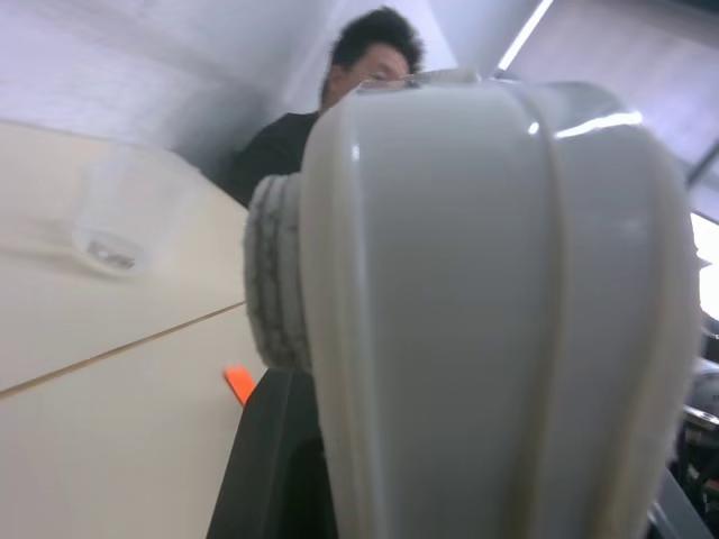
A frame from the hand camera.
**Question:** What's the range from the camera to the point at x=354, y=345?
**Answer:** 2.0 in

**Question:** Please determine how far apart the point at x=129, y=93 and the point at x=273, y=32 are.
**Answer:** 12.2 in

**Question:** Please tell me the depth of the point at x=124, y=288 as seen from the camera.
**Answer:** 15.7 in

**Question:** what is distance of the point at x=88, y=51 to the camera
**Answer:** 22.8 in

**Question:** Which has the lower depth value, the point at x=179, y=125 or the point at x=129, y=93?
**Answer:** the point at x=129, y=93

**Question:** Could you estimate how far the point at x=273, y=32 is from the camera?
**Answer:** 33.1 in

**Question:** Does the point at x=199, y=87 lie beyond 39 in of the camera? Return a boolean.
**Answer:** false

